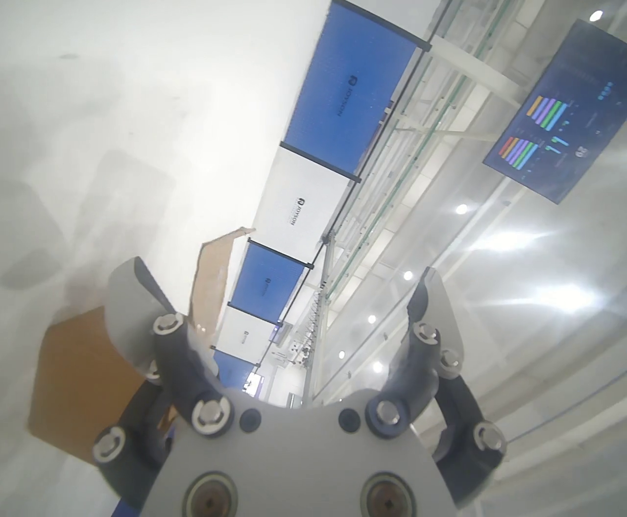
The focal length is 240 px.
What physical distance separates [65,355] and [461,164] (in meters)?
5.533

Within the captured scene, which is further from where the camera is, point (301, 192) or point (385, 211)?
point (385, 211)

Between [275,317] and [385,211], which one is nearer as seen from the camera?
[275,317]

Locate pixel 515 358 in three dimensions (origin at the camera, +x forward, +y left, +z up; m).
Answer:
(4.319, -4.102, -1.953)

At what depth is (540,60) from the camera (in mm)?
2663

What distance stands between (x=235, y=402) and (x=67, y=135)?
12.8 centimetres

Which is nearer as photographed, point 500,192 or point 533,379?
point 500,192

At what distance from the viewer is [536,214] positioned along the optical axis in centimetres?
331.9

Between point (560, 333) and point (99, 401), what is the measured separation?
5.999 metres

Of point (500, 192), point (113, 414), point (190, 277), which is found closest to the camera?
point (113, 414)

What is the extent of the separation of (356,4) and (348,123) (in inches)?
44.92

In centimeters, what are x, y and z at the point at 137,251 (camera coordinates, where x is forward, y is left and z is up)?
(18.0, 13.1, 0.6)

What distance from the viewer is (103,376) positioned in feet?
0.403

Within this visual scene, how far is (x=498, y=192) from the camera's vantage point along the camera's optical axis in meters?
3.638

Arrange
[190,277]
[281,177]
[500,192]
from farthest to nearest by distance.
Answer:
[500,192] → [281,177] → [190,277]

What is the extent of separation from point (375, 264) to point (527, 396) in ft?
12.833

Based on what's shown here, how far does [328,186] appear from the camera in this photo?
311.0 centimetres

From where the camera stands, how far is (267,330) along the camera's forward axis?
4.433m

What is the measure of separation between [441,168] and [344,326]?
454.6 centimetres

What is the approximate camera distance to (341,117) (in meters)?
2.764

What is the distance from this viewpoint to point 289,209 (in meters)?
3.331

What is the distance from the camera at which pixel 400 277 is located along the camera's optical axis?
5.704 m

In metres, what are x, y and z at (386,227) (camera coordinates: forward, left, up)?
(5.802, -2.023, 0.759)
